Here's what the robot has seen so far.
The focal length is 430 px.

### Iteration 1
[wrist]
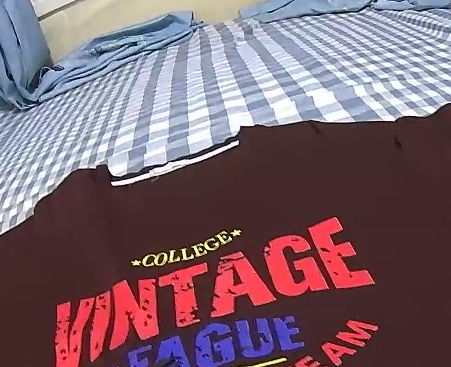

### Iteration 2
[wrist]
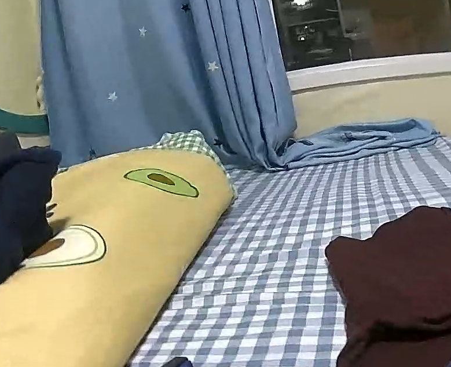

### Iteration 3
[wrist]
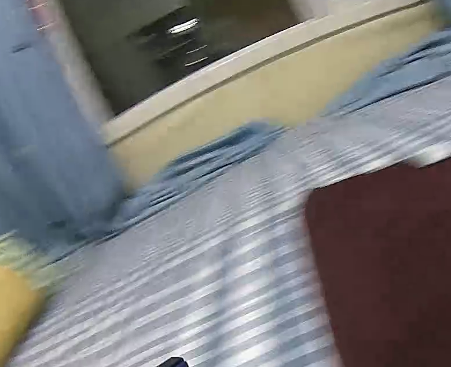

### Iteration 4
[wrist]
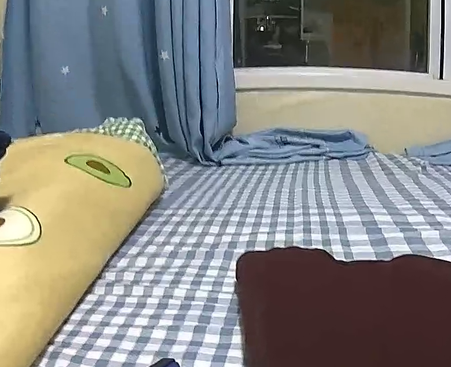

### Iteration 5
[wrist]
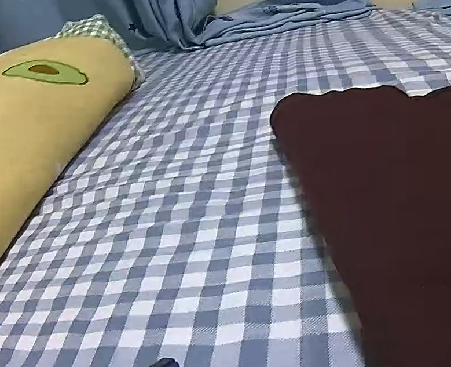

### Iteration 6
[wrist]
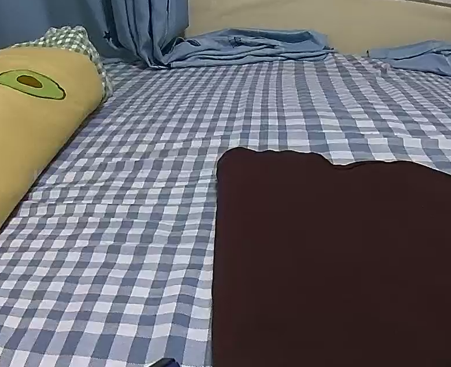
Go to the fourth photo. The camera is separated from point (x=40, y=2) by 1456 mm.
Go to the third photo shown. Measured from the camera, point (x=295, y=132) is 1232 mm away.
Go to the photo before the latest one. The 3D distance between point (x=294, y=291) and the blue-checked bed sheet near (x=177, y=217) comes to 145 mm.
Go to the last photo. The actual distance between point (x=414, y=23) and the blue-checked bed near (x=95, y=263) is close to 1409 mm.
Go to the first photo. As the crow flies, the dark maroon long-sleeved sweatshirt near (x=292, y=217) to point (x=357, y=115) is 213 mm.
